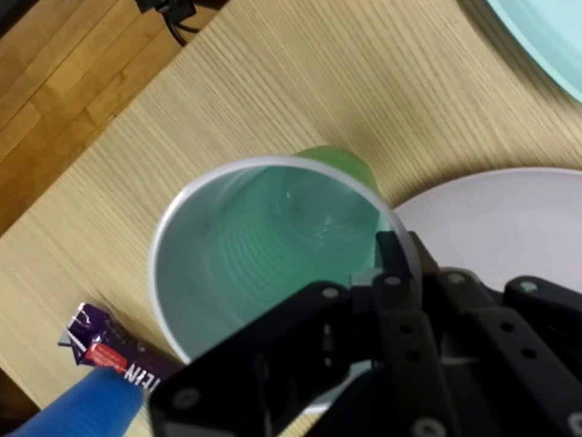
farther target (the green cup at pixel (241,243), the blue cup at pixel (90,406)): the blue cup
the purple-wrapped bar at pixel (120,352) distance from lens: 378 millimetres
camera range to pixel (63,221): 383 millimetres
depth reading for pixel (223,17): 292 millimetres
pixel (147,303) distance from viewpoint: 385 millimetres
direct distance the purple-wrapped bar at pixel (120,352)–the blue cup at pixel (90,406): 52 millimetres
